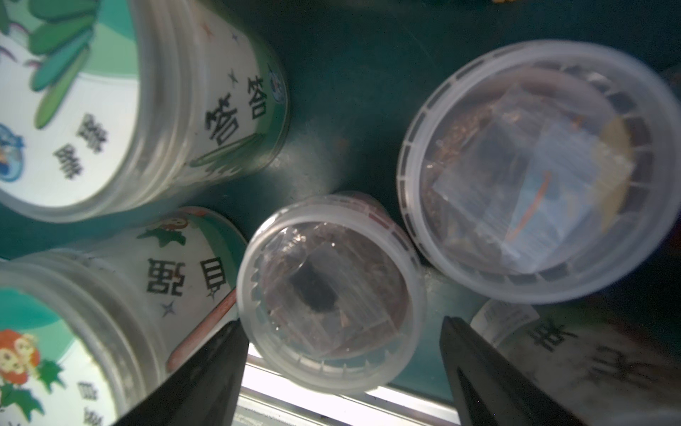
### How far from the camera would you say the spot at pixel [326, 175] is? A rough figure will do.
Approx. 6 inches

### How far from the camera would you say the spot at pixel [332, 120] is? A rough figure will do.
Approx. 5 inches

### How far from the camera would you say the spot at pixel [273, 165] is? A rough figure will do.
Approx. 6 inches

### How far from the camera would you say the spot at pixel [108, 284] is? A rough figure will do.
Approx. 3 inches

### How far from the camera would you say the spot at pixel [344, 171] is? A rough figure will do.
Approx. 6 inches

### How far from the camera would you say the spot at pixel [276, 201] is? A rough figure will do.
Approx. 6 inches

